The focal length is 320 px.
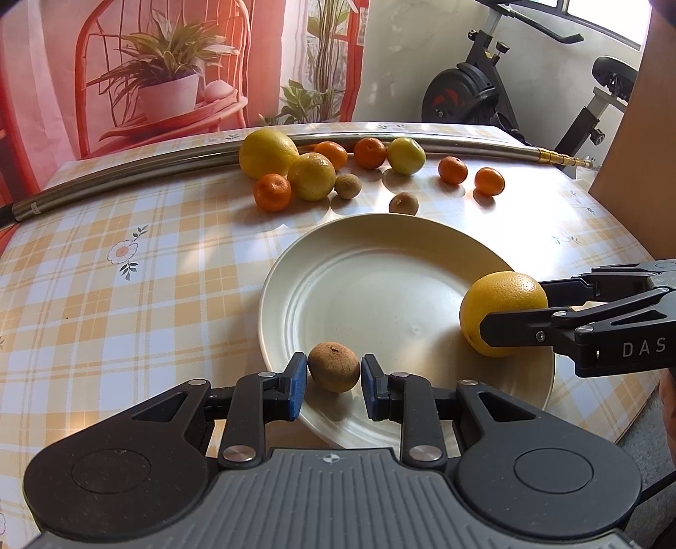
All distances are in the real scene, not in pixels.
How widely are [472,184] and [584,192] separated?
30.4 cm

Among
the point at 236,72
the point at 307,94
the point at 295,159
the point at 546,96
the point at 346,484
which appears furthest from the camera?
the point at 546,96

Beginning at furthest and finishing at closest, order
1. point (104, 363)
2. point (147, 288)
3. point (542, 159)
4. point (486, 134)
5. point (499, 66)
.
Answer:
point (499, 66) > point (486, 134) > point (542, 159) > point (147, 288) > point (104, 363)

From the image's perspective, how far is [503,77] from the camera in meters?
1.060

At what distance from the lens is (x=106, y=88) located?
37.6 centimetres

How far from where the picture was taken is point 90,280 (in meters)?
0.210

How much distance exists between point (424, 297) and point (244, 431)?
0.597ft

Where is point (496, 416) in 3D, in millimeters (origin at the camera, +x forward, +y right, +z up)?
(77, 48, -38)

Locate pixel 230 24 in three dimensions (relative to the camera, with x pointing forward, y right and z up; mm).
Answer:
(483, -220, 570)

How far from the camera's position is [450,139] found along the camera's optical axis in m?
0.403

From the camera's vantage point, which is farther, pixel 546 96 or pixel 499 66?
pixel 499 66

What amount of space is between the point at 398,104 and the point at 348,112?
0.565 metres

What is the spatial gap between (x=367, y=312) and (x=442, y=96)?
55.27 inches

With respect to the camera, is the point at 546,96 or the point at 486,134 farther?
the point at 546,96

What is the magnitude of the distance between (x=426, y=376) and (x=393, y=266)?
9.3 centimetres

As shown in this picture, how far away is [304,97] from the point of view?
812mm

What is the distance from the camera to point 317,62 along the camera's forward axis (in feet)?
2.491

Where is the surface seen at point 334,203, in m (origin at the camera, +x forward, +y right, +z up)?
(0.302, 0.002, 0.081)

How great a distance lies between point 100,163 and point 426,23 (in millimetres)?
1522

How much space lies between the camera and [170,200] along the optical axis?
11.42 inches

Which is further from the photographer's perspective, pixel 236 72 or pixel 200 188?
pixel 236 72

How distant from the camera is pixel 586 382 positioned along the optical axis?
18.4 cm

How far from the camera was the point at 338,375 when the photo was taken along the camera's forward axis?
143 mm
